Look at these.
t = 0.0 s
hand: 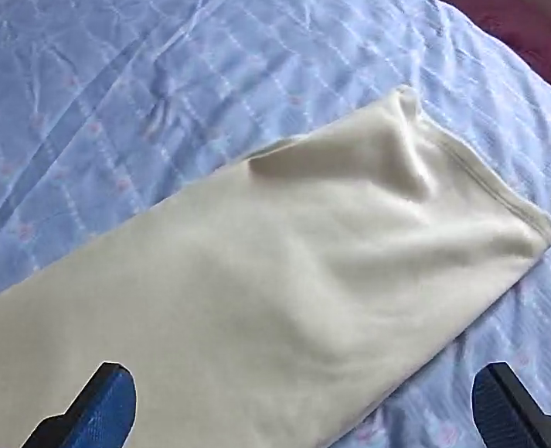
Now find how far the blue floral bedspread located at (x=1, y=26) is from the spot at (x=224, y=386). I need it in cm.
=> 57.7 cm
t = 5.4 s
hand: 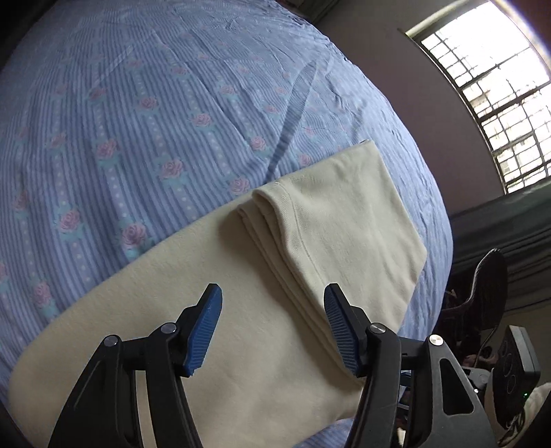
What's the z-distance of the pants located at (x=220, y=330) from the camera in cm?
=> 14.8 cm
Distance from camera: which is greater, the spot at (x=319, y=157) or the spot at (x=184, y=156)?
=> the spot at (x=319, y=157)
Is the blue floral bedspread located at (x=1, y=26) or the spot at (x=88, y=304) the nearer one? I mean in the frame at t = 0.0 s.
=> the spot at (x=88, y=304)
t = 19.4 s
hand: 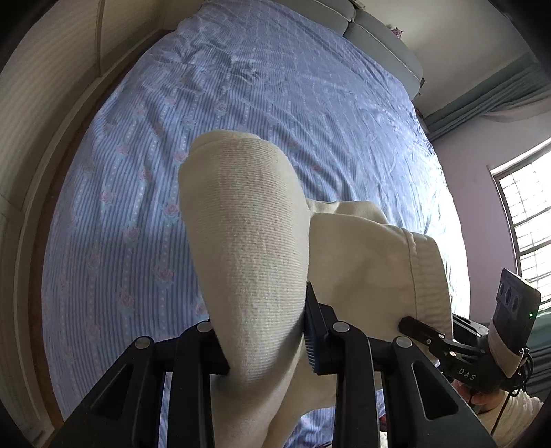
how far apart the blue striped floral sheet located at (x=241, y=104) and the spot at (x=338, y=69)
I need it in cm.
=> 68.2 cm
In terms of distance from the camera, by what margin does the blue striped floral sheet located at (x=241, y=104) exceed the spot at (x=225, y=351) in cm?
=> 30.5 cm
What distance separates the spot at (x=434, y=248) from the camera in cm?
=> 18.8 cm
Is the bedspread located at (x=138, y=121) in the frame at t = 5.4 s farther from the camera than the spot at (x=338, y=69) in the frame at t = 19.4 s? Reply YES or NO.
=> NO
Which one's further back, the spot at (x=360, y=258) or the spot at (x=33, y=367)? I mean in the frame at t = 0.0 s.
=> the spot at (x=360, y=258)
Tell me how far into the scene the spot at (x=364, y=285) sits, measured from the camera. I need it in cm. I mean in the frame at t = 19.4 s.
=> 17.9 cm
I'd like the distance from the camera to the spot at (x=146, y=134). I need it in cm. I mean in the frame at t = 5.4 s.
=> 15.7 cm
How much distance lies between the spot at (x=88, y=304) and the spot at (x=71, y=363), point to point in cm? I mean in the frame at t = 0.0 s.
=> 4.9 cm
